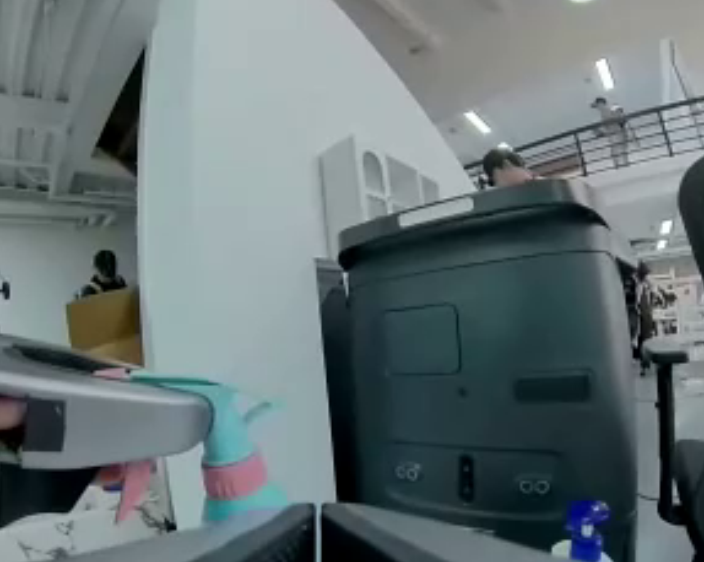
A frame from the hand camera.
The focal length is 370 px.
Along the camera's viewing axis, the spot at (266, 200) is 61.1 cm out.
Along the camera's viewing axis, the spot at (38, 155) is 267.1 cm out.
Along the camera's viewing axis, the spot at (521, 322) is 56.4 cm out.
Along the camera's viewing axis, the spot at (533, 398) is 53.9 cm out.
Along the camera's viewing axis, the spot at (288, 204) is 64.7 cm out.
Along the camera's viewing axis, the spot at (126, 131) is 252.5 cm out.
